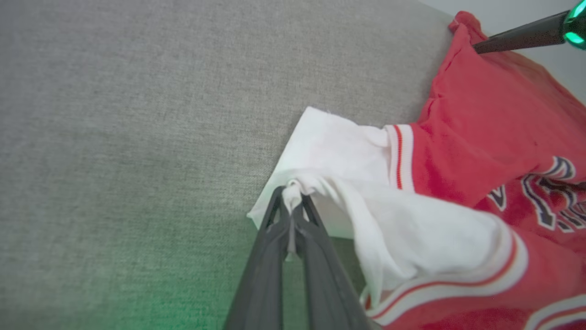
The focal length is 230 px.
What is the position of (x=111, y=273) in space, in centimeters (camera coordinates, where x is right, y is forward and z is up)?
(-6.9, 8.5, -4.5)

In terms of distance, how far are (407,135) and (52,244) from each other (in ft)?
0.59

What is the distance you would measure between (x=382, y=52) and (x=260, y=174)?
5.90 inches

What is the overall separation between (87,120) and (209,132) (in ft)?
0.18

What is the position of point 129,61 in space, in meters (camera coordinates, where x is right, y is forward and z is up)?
(-0.090, 0.124, 0.054)

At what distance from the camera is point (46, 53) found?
0.380 feet

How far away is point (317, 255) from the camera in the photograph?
6.6cm

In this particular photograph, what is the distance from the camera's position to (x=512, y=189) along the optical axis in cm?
14.7

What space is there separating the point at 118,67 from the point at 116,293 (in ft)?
0.37

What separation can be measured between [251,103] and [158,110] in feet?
0.16

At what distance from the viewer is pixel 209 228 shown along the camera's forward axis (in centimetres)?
9.9

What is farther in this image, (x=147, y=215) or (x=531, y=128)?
(x=531, y=128)

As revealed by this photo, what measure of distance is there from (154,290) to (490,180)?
18.7 centimetres

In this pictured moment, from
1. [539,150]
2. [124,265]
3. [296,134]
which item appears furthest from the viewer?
[539,150]

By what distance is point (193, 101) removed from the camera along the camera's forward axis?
4.77 inches

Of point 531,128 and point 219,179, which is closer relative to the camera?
point 219,179

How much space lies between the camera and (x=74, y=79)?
11.2cm

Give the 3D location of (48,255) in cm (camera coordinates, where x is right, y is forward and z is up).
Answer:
(-9.3, 8.2, -3.8)

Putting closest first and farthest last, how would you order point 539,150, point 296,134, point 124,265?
point 124,265 → point 296,134 → point 539,150

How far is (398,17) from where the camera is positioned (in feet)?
0.74

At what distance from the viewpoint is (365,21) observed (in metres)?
0.20

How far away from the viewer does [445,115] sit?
0.518ft

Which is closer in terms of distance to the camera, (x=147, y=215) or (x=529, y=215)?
(x=147, y=215)
